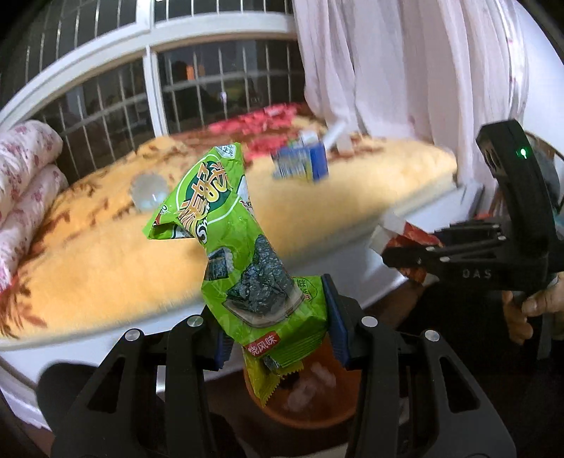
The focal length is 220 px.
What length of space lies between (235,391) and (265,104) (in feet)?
3.766

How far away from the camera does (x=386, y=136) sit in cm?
63.1

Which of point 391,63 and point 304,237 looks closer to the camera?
point 304,237

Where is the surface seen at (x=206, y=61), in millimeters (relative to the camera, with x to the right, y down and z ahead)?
(-330, -712, 677)

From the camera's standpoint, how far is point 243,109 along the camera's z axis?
0.889 meters

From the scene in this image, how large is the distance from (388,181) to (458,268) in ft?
0.860

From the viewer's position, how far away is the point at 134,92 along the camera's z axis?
604 millimetres

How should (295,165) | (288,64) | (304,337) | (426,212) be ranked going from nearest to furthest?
(304,337), (295,165), (426,212), (288,64)

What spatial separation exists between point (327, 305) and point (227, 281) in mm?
47

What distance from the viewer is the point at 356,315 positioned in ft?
0.271

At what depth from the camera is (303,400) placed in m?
0.432

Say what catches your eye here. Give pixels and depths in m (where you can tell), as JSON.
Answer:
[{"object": "green snack wrapper", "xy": [243, 246], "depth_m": 0.091}, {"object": "orange bin", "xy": [310, 404], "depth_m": 0.420}, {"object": "barred window", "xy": [211, 81]}]

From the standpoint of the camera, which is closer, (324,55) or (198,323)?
(198,323)

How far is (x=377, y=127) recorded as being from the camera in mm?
642

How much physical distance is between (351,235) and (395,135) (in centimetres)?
53.7

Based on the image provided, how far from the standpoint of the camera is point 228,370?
0.459 metres

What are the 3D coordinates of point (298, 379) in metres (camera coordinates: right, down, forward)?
(0.041, 0.414, 0.489)

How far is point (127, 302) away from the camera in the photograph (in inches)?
7.42
